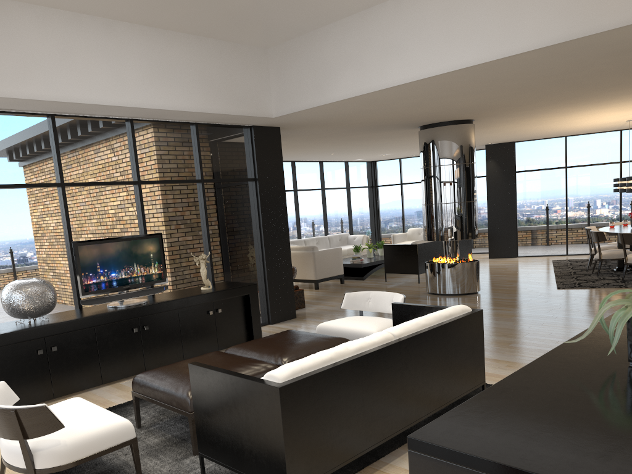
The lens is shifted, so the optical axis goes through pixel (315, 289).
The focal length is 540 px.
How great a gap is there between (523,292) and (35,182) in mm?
6939

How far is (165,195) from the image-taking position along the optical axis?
257 inches

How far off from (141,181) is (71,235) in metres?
1.02

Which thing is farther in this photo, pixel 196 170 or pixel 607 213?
pixel 607 213

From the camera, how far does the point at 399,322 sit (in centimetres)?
456

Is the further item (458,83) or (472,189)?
(472,189)

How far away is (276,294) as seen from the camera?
7738 mm

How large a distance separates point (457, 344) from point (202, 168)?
4.29 meters

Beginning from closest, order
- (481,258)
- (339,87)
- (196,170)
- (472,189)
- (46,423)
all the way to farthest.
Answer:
(46,423) < (339,87) < (196,170) < (472,189) < (481,258)

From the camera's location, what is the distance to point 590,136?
1220 cm

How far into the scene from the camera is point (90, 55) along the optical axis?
5.18 metres

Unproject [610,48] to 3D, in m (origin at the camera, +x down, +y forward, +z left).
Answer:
(-2.06, 4.67, -2.52)

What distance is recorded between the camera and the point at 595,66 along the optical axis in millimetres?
5362

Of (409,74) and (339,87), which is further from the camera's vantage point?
(339,87)

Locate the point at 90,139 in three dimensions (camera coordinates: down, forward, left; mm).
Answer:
(-1616, 5869, 2430)

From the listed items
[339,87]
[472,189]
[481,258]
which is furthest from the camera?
[481,258]

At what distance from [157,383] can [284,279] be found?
13.3ft

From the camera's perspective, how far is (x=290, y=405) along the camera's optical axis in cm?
269

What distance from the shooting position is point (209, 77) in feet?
20.1

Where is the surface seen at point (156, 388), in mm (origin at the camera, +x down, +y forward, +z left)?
(709, 3892, 1140)

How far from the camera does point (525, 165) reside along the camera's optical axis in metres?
12.8

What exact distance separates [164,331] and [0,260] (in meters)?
1.70

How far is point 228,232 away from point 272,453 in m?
4.82
